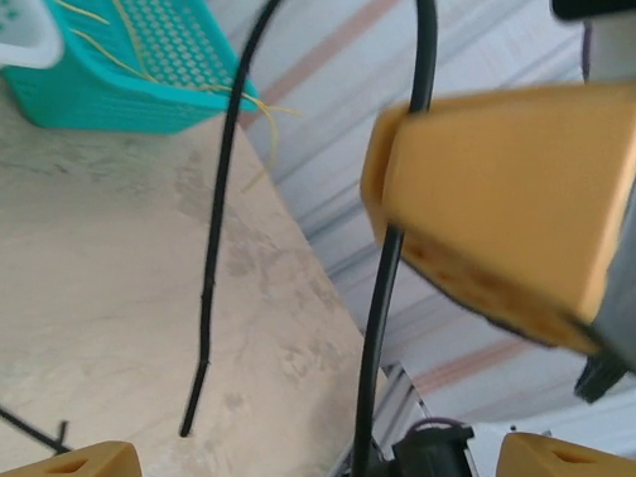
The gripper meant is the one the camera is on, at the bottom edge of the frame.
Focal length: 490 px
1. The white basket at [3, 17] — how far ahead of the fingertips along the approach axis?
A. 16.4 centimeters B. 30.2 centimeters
B
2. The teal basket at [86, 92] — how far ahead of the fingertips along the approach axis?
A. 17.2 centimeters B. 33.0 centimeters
B
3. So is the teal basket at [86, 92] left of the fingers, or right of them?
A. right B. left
B
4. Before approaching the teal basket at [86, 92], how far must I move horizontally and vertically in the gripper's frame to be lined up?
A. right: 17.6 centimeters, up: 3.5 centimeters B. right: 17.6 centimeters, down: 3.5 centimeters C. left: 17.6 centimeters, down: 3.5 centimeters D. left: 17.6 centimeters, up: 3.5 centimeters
D
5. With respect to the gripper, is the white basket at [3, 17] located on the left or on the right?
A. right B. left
B
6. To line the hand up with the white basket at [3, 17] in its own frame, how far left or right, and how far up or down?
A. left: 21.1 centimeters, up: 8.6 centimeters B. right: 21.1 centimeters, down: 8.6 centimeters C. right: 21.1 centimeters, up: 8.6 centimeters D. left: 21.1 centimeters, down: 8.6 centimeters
A
